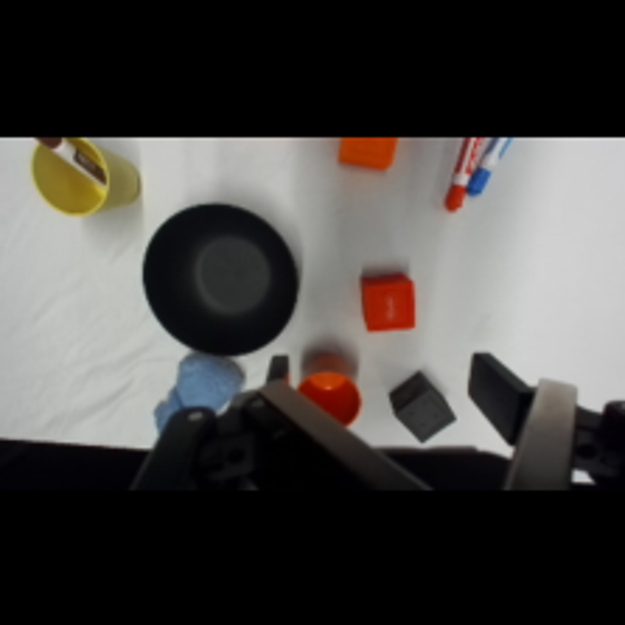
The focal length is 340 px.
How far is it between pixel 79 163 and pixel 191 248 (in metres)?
0.137

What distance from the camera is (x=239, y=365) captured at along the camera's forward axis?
18.81 inches

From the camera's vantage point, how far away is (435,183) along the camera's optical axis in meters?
0.408

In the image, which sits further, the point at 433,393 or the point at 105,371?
the point at 105,371

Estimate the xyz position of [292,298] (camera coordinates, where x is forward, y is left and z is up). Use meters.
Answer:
(0.396, 0.023, 0.016)

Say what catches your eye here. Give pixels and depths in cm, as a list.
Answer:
- dark block [421,404]: 43.4 cm
- yellow cup [85,175]: 36.8 cm
- black bowl [222,278]: 44.5 cm
- orange cup [329,396]: 45.8 cm
- red cube [388,301]: 39.8 cm
- small orange block [368,152]: 37.3 cm

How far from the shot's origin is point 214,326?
1.459ft

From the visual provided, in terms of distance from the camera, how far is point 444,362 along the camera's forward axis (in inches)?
18.32

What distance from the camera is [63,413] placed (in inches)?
20.03

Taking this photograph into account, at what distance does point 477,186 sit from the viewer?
1.272 feet

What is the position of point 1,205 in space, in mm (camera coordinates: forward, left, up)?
(433, 395, 136)

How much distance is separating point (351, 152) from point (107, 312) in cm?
37.9

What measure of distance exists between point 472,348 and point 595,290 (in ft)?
0.548

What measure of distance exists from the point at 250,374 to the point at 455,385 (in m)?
0.288

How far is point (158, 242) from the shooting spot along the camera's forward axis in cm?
38.3

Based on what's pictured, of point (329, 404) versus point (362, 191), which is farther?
point (329, 404)

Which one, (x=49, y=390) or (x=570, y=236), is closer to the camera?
(x=570, y=236)

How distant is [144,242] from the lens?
1.437 feet
